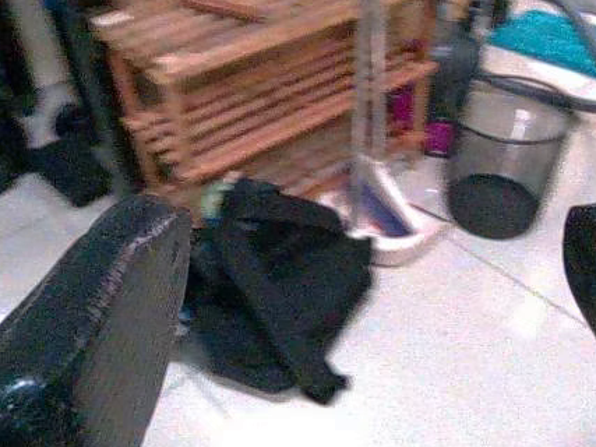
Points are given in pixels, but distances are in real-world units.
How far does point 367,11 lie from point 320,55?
0.317 m

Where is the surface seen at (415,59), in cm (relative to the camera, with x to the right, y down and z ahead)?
(24.1, -33.8, 113.4)

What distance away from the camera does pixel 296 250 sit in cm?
89.5

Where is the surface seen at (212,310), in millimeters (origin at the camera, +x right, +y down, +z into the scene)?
(-128, 131, 880)

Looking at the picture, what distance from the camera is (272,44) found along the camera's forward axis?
86.0 cm

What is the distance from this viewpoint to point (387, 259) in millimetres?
1062

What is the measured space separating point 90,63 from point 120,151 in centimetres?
18.5

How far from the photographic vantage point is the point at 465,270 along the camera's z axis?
106.1 centimetres

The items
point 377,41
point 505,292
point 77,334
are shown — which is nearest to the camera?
point 77,334

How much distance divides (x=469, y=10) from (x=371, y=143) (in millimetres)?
430

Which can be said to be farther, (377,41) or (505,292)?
(505,292)

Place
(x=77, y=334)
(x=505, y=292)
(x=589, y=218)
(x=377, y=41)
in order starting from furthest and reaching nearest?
(x=505, y=292) > (x=377, y=41) > (x=589, y=218) > (x=77, y=334)

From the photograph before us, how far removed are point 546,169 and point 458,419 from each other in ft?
1.583

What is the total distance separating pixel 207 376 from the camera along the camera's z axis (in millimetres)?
961

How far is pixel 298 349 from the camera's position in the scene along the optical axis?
0.837 metres

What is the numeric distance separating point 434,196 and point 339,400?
1.691ft

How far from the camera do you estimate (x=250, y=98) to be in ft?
3.469

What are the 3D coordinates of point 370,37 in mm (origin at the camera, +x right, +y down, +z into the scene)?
(106, -274, 809)

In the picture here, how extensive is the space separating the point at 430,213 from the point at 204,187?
488 millimetres

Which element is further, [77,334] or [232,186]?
[232,186]

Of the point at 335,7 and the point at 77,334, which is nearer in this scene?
the point at 77,334

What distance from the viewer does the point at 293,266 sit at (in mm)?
896

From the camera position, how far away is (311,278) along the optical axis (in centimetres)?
90.2
